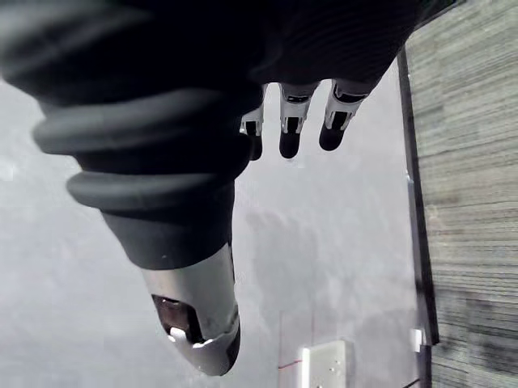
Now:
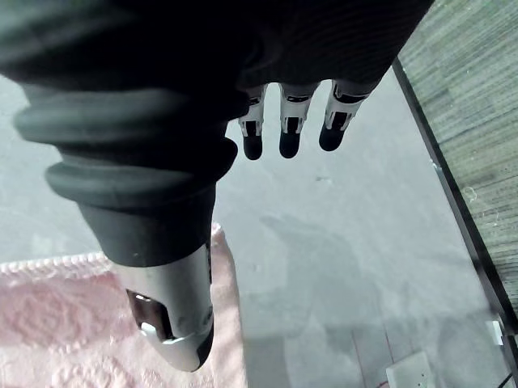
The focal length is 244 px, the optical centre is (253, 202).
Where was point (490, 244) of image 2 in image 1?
[435, 261]
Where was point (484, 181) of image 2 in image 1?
[448, 203]
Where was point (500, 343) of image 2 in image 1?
[417, 350]
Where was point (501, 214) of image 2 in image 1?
[453, 236]
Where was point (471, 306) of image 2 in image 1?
[400, 312]
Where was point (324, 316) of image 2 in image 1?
[258, 291]
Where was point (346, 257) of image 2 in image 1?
[295, 242]
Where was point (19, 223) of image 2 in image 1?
out of view
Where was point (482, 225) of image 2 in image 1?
[433, 243]
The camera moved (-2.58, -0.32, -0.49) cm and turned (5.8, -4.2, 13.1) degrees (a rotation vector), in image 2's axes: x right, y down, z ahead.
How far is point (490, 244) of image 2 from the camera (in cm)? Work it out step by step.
In image 1: (435, 261)
Lens distortion: small
With the camera's turn undone = (435, 261) rotated by (-5.8, 4.2, -13.1) degrees = (482, 243)
Shift in x = 482 − 490 = -8 px, too small to triangulate
Estimated depth ≈ 50.4 cm
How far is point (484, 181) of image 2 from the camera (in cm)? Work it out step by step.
In image 1: (448, 203)
Lens distortion: small
With the camera's turn undone = (448, 203) rotated by (-5.8, 4.2, -13.1) degrees = (476, 179)
Shift in x = 476 − 484 = -8 px, too small to triangulate
Estimated depth ≈ 52.0 cm
